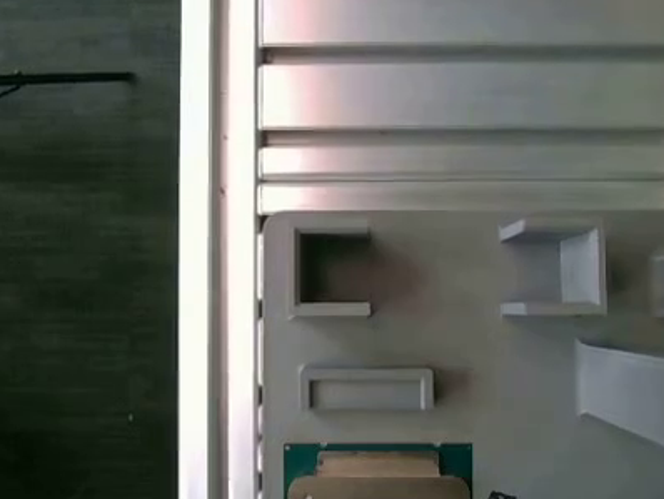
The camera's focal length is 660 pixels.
Input: For the spot at [526, 152] and the spot at [130, 488], whose distance to the camera is larger? Answer in a sentence.
Output: The more distant is the spot at [130, 488].
Input: Is the spot at [19, 117] less than 500 millimetres from the camera?
Output: nope
Input: In this picture, how far from the camera is the spot at [172, 87], in mm? Tell me briefly.
Output: 1175 millimetres or so.
